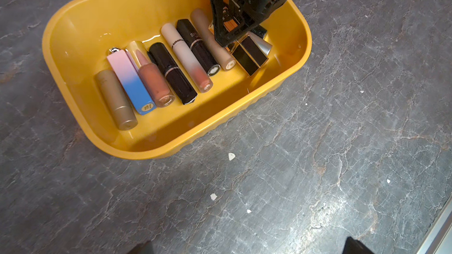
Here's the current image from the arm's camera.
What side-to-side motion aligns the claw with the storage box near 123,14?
13.8cm left

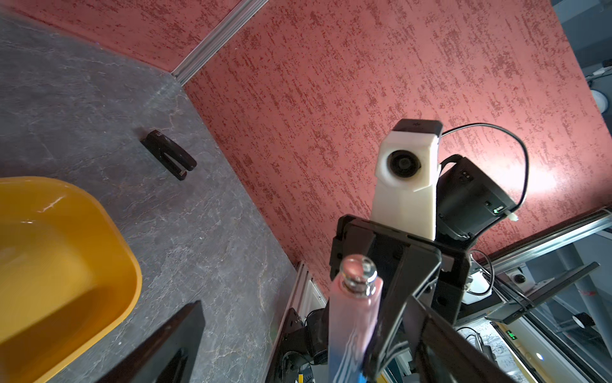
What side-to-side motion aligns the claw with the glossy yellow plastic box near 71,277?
27.2cm left

